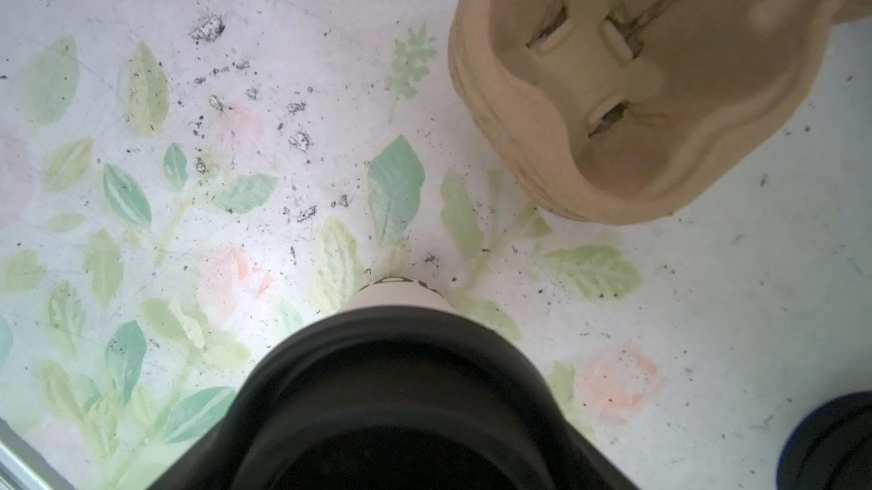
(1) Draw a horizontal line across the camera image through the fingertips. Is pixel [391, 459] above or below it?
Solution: below
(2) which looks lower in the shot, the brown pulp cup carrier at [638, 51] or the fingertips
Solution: the fingertips
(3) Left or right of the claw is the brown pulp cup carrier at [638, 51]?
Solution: right
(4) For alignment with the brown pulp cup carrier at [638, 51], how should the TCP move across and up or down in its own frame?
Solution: 10.9 cm to the right, 9.4 cm up
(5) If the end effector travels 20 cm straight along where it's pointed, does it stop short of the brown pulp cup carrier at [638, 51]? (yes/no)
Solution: no
